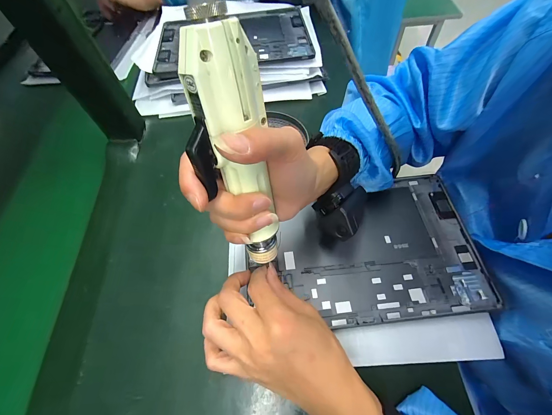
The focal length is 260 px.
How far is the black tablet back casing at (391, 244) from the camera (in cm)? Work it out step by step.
Endpoints: (274, 265), (472, 242)
Actual span ≈ 22.8 cm
Apparent span = sqrt((472 - 274)^2 + (265 - 242)^2) = 199 px
Distance = focal length * actual span / apparent span = 260 * 22.8 / 199 = 29.8 cm
